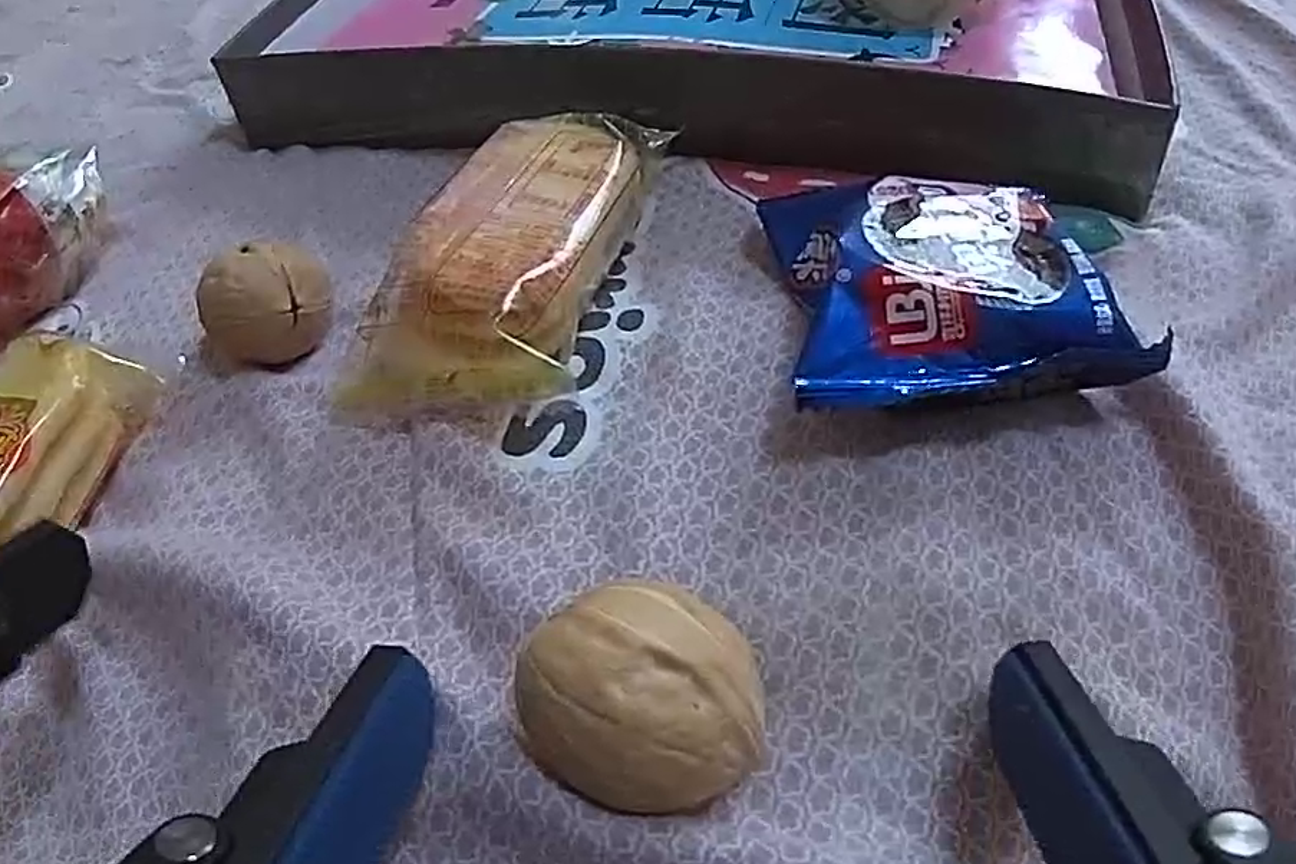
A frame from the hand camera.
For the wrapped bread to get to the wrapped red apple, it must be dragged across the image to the left.
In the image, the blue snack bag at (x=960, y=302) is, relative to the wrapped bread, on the right.
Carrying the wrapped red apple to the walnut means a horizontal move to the right in the frame.
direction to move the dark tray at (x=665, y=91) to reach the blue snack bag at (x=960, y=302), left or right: right
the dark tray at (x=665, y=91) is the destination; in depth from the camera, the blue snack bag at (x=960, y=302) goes farther
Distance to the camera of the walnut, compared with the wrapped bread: closer.
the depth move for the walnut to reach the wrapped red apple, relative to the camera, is farther
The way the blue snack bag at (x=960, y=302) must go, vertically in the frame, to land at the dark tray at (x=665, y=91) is up.
